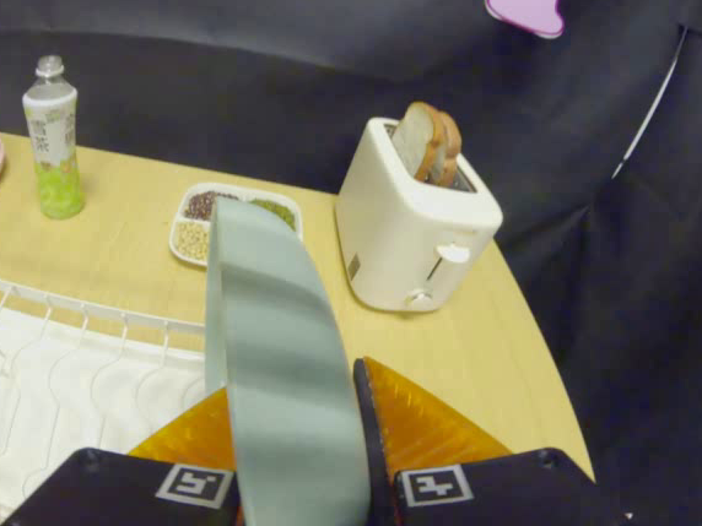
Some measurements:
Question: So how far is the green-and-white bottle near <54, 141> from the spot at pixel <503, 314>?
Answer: 24.4 inches

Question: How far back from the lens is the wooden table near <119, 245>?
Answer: 16.3 inches

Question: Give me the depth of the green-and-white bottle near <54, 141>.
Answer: 12.5 inches

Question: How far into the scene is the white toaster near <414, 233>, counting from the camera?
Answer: 15.0 inches

